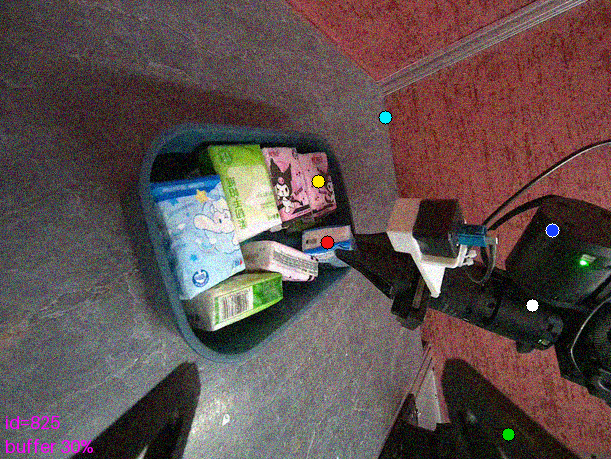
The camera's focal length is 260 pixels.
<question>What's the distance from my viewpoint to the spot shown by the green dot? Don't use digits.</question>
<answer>Six centimetres</answer>
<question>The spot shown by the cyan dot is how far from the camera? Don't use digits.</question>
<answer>Seventy centimetres</answer>
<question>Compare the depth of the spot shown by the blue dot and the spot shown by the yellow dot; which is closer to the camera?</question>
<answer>The spot shown by the blue dot</answer>
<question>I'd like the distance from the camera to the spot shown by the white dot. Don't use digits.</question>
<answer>Twenty-one centimetres</answer>
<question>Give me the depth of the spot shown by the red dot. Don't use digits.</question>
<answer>Twenty-seven centimetres</answer>
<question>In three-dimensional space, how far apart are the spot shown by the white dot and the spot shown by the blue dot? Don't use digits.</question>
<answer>Seven centimetres</answer>
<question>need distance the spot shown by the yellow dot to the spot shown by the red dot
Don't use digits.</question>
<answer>Seven centimetres</answer>
